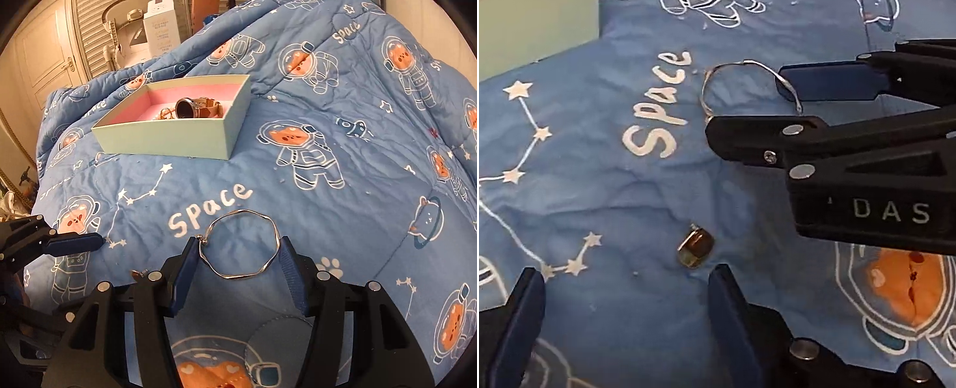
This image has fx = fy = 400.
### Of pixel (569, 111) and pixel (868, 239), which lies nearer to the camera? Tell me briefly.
Pixel (868, 239), by the look of it.

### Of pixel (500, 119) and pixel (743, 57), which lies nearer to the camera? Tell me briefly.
Pixel (500, 119), by the look of it.

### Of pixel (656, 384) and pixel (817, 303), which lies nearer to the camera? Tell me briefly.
Pixel (656, 384), by the look of it.

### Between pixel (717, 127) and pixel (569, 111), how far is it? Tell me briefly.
Straight line: 2.6 inches.

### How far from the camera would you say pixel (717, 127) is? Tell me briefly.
Approximately 6.2 inches.

